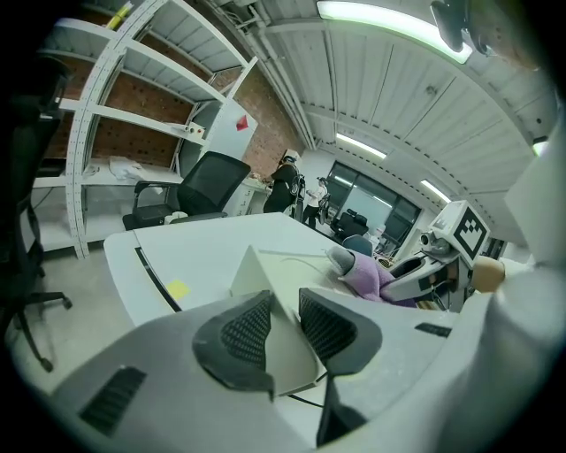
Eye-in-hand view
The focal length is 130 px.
In three-dimensional space, how far apart are the point at column 222, row 217 and the point at column 203, row 124, in metres? Tell me briefly. Estimated: 1.09 meters.
How far is it from the point at column 362, row 248 over to the point at column 403, row 235, in metres? Tell me briefly. ~3.95 meters
How far is the point at column 383, row 167 from where the picture was taken, in metres? Tell me briefly. About 3.55 meters.
Distance of the point at column 389, row 186 from the lens, in metres? Tell me briefly. 3.76 meters or so.
